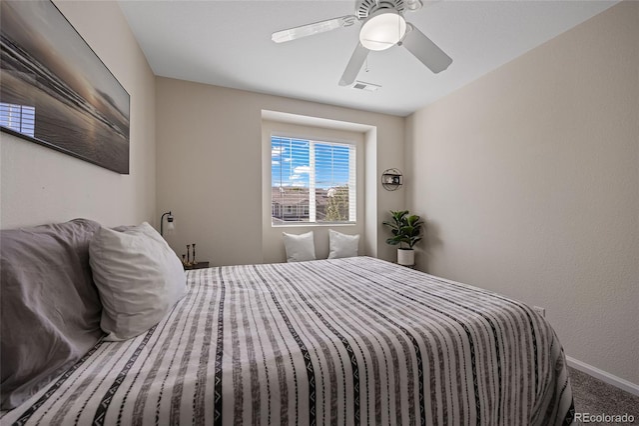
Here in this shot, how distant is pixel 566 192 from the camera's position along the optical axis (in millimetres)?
2012

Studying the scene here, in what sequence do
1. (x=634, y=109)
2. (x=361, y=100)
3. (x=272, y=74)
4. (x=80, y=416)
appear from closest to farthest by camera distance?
1. (x=80, y=416)
2. (x=634, y=109)
3. (x=272, y=74)
4. (x=361, y=100)

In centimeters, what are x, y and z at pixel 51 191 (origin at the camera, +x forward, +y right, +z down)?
(104, -112, -9)

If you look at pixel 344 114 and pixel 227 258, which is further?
pixel 344 114

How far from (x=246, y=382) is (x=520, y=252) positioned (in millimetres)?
2666

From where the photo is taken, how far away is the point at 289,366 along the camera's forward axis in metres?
0.74

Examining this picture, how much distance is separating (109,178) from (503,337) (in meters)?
2.29

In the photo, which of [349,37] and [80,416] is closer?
[80,416]

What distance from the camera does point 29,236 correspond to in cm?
77

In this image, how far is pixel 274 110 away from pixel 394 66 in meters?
1.46

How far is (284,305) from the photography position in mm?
1242

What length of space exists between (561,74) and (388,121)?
1.98 metres

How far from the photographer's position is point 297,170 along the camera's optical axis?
12.1 feet

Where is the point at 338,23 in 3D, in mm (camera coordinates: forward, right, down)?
(1407, 111, -1074)

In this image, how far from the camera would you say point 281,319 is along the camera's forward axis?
42.0 inches

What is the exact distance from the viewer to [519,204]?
91.9 inches

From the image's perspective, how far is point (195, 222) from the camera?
9.05 feet

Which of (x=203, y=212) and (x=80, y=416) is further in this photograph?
(x=203, y=212)

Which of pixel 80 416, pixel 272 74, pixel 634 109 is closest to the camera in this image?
pixel 80 416

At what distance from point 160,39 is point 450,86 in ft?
9.76

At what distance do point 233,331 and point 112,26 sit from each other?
2052 mm

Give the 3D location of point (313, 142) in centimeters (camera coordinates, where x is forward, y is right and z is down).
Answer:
(375, -10, -106)

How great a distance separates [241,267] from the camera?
2133 mm
